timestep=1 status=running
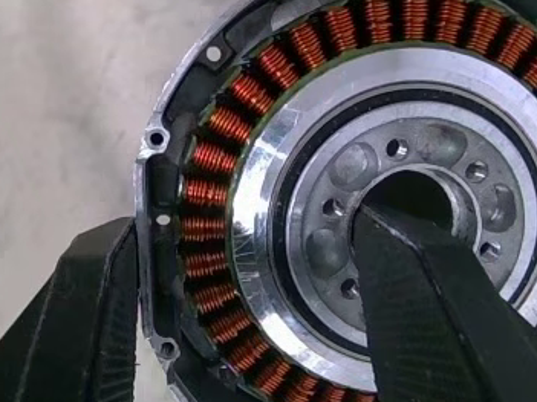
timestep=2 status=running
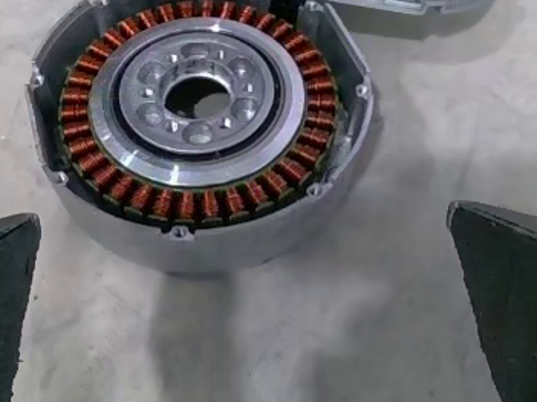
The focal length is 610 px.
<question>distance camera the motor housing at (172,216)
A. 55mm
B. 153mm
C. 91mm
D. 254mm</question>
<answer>B</answer>
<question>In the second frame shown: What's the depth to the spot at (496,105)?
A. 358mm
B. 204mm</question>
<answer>B</answer>
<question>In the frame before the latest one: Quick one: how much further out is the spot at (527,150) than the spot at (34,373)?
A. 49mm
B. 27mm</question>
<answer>A</answer>
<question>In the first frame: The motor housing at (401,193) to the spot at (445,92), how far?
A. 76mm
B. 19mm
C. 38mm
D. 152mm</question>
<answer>B</answer>
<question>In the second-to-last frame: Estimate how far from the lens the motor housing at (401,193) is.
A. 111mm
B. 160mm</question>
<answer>A</answer>
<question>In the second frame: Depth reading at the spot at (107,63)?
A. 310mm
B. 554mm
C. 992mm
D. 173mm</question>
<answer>D</answer>
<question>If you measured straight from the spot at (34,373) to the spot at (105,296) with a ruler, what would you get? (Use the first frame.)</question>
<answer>13mm.</answer>
